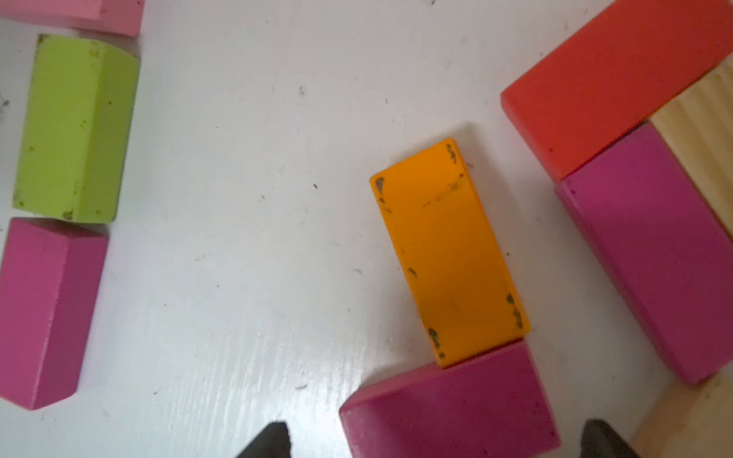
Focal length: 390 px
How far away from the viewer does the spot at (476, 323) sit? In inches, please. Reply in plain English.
It's 4.5 inches away.

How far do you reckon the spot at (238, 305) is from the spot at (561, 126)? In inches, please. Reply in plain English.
4.8 inches or so.

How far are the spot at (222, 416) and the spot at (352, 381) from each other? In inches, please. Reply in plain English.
They're about 2.0 inches apart.

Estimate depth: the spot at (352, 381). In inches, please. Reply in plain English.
The spot at (352, 381) sits about 5.5 inches away.

